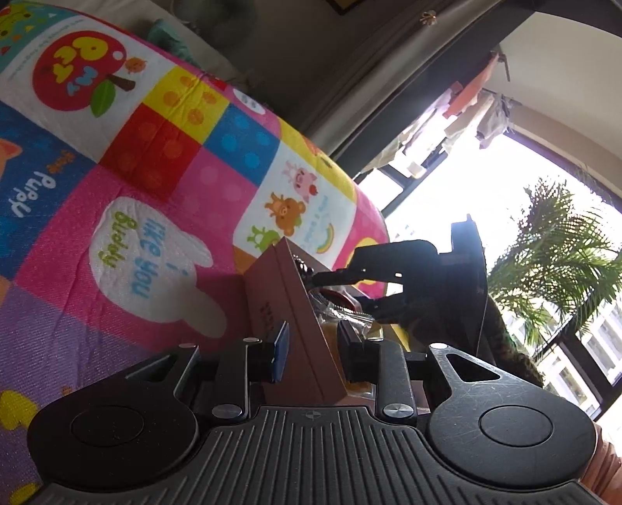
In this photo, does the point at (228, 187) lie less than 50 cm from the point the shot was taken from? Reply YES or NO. YES.
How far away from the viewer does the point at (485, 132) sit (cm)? 167 cm.
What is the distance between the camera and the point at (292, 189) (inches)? 17 in from the camera.
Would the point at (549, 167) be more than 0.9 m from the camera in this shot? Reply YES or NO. YES.
